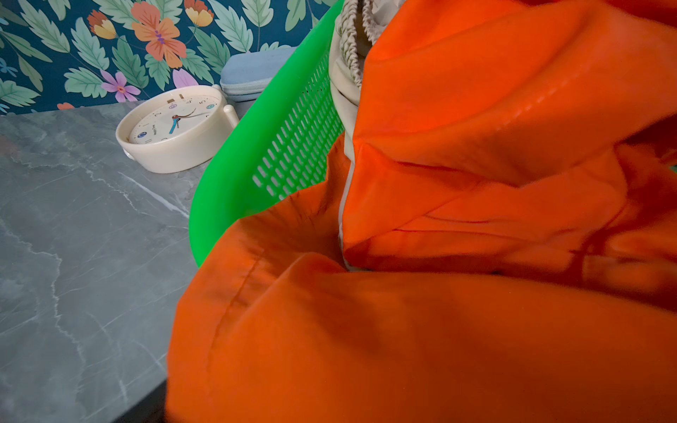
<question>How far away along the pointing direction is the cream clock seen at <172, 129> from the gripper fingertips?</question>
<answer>0.231 m or so.</answer>
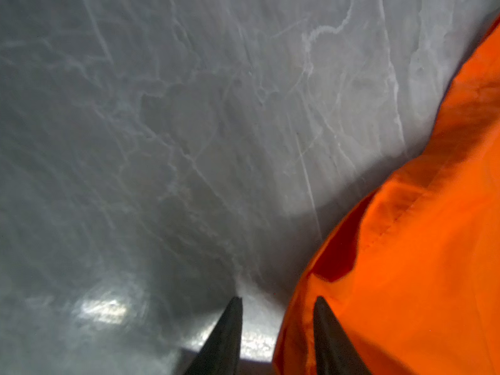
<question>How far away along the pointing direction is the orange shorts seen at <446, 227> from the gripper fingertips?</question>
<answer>0.055 m or so.</answer>
